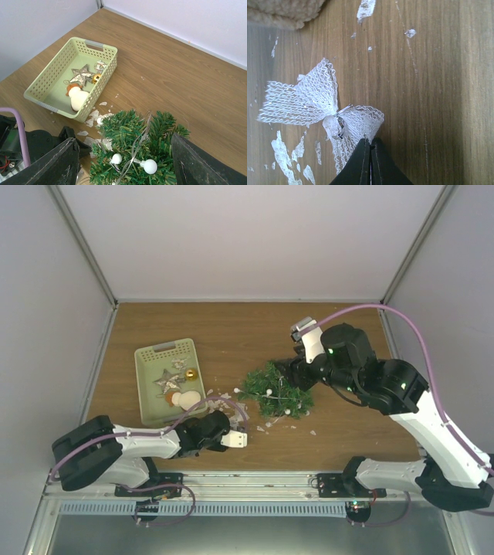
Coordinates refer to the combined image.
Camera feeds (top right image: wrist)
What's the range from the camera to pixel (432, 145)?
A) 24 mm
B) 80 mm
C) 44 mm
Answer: B
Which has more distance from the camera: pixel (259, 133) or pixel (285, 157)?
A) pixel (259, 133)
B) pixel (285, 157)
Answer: A
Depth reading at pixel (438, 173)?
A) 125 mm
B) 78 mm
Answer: B
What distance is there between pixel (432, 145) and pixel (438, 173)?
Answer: 15 mm
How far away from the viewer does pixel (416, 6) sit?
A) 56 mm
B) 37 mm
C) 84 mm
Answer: C
